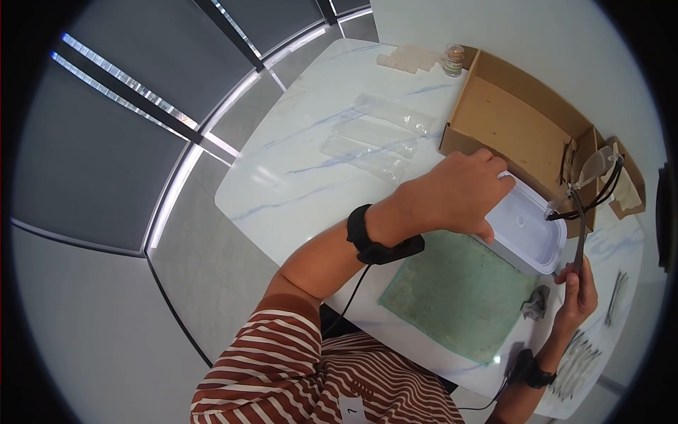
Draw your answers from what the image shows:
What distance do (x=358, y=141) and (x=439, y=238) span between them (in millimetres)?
230

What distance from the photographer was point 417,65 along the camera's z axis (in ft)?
1.27

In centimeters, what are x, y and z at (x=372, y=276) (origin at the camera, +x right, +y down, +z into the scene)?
(4.8, 9.5, 34.2)

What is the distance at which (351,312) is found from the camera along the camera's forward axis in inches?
13.38

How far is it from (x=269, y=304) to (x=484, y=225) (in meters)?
0.28

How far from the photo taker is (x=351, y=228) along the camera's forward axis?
0.23 meters

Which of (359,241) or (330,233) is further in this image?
(330,233)

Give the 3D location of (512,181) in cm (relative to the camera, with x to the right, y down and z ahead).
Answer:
(22.0, -4.6, 21.6)

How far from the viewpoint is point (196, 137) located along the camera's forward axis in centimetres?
167.6

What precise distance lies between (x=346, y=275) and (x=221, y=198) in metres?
0.38

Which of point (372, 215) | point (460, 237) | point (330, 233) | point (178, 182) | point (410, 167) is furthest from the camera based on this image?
point (178, 182)

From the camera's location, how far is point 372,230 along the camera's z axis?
0.22 m

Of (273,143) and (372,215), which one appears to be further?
(273,143)

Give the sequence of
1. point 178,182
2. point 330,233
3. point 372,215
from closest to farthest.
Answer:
1. point 372,215
2. point 330,233
3. point 178,182

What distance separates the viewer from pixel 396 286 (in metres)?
0.33

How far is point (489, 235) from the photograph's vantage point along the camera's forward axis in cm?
23.0

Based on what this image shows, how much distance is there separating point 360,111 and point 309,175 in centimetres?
17.0

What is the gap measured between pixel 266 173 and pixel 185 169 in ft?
6.73

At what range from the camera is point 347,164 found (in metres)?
0.39

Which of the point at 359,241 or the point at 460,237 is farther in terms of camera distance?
the point at 460,237

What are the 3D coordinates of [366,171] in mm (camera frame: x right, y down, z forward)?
(41, -83, 380)

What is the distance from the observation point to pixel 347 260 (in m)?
0.28

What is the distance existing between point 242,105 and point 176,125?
2.204 ft
